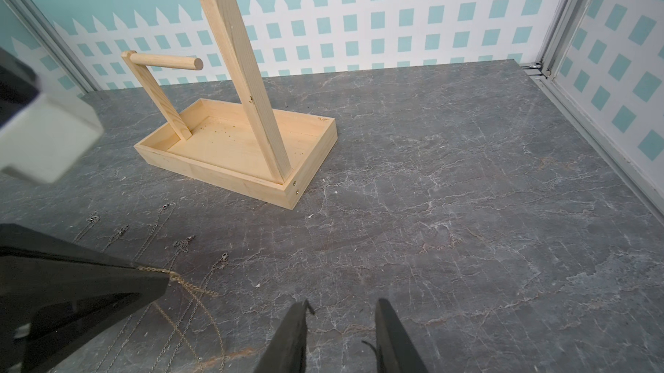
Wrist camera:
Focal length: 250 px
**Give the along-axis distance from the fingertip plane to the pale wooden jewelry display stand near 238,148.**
34.7 cm

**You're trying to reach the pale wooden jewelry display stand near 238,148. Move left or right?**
Left

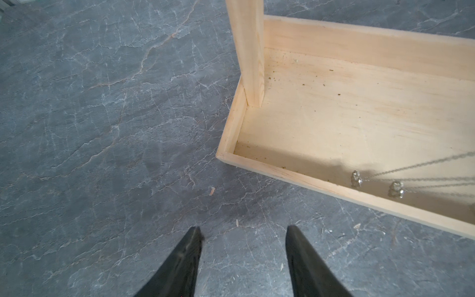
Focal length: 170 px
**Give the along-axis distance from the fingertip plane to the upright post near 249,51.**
6.7 cm

